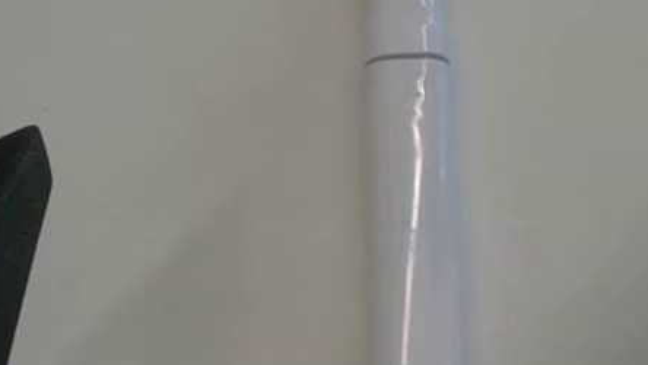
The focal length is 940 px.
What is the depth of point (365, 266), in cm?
17.3
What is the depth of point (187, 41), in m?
0.187
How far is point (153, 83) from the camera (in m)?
0.186
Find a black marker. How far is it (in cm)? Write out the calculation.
Position in the image: (413, 272)
Endpoints: (370, 288), (468, 286)
Size in the image = sqrt((468 - 370)^2 + (288 - 286)^2) = 98 px
Physical size ≈ 1.7 cm
Distance from the camera = focal length * physical size / size in the image = 940 * 1.7 / 98 = 16.3 cm
